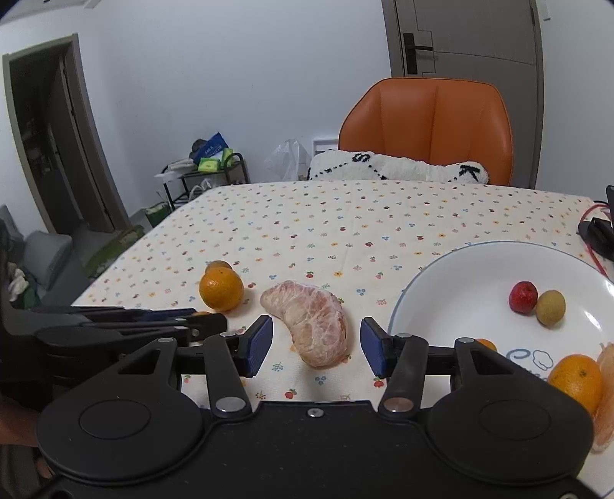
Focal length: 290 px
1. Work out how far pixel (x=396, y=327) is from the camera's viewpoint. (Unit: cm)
about 15.6 centimeters
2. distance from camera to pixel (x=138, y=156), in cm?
about 209.2 centimeters
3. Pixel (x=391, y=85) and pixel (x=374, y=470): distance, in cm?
about 84.3 centimeters
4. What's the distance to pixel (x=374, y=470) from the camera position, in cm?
about 3.8 centimeters
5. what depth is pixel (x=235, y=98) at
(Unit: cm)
about 160.3 centimeters
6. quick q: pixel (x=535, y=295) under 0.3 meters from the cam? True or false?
true
